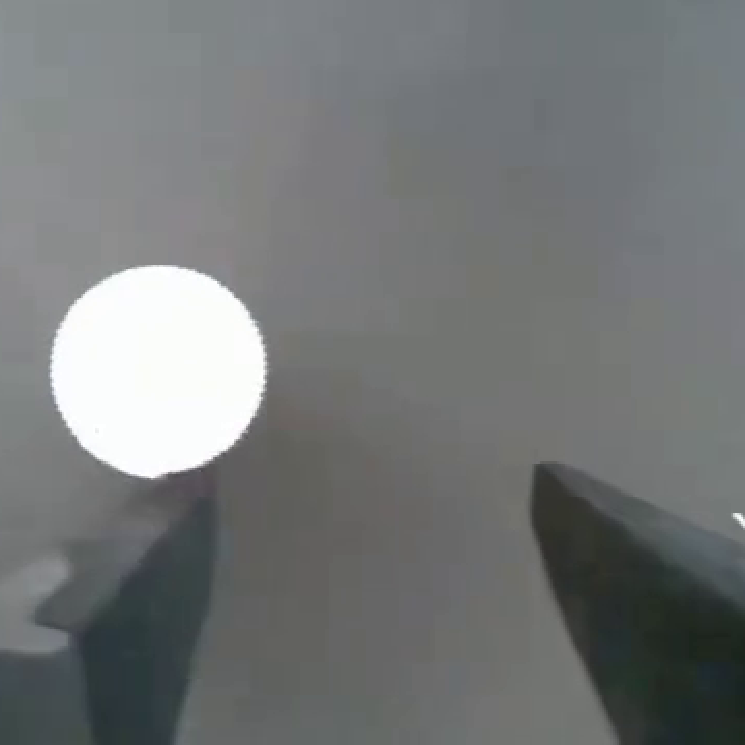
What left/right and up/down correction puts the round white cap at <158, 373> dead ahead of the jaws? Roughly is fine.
Jog 3cm left and 2cm up.

